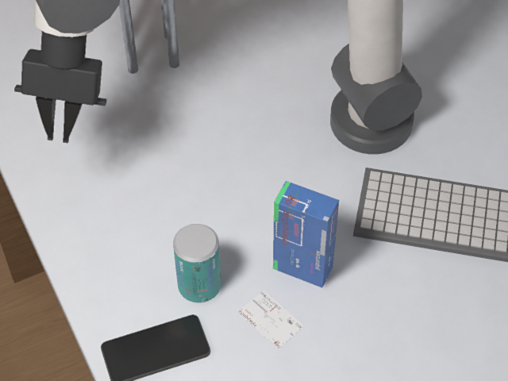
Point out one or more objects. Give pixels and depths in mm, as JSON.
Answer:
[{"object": "box", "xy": [304, 233], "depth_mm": 1620}, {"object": "keyboard", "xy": [433, 214], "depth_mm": 1772}]

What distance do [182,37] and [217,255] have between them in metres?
0.542

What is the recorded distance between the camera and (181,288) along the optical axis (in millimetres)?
1685

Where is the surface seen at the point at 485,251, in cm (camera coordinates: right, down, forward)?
(35.4, 9.3, 173.6)

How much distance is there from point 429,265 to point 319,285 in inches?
6.89

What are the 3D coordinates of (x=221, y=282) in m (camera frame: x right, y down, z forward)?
(-0.050, 0.138, 1.706)

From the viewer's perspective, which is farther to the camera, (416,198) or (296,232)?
(416,198)

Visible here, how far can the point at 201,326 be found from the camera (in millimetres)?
1668

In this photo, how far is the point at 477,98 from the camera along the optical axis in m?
1.935

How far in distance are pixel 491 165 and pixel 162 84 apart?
1.886 ft

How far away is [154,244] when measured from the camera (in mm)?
1762

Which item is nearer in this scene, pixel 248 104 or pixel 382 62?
pixel 382 62

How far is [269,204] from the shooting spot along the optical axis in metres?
1.806

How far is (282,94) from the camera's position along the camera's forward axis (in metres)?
1.941

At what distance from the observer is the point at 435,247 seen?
1745 mm

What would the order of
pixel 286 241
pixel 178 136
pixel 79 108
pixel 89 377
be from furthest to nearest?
pixel 89 377 > pixel 178 136 > pixel 286 241 > pixel 79 108

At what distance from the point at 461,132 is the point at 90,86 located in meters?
0.675

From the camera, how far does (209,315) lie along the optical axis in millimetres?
1688
